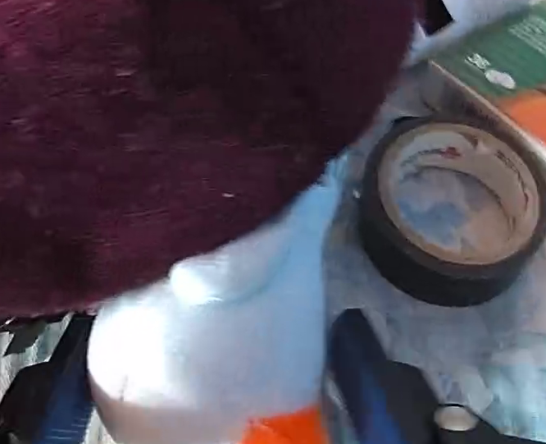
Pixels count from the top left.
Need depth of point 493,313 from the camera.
approx. 0.117m
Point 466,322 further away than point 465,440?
yep
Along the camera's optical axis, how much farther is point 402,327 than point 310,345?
approx. 0.027m
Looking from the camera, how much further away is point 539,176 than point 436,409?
approx. 0.038m
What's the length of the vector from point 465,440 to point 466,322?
approx. 0.046m
